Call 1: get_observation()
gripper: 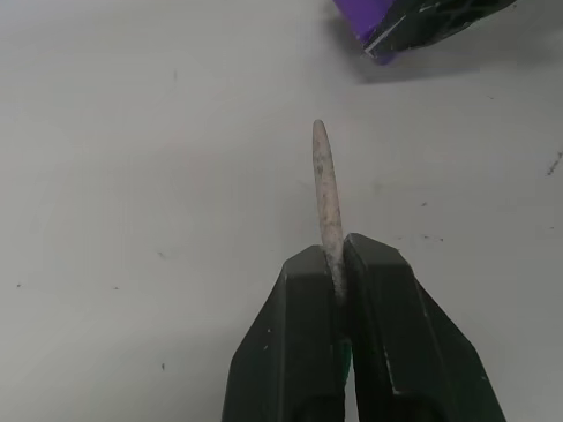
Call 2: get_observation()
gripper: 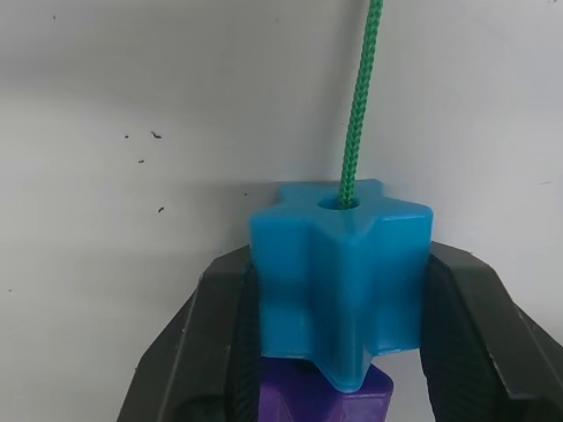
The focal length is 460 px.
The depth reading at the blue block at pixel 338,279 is 2.9 inches.
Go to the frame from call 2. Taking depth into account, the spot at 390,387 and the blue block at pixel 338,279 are 1.7 inches apart.
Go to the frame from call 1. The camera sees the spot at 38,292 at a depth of 5.8 inches.
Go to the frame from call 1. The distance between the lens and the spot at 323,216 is 4.0 inches.
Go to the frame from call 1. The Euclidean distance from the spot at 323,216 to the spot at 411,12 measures 2.6 inches.
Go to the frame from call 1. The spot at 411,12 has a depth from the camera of 4.9 inches.
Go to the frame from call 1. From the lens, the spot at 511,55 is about 5.8 inches away.
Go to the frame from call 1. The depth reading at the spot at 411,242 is 5.2 inches.
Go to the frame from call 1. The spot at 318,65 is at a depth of 6.2 inches.
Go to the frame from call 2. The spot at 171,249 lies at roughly 4.2 inches from the camera.
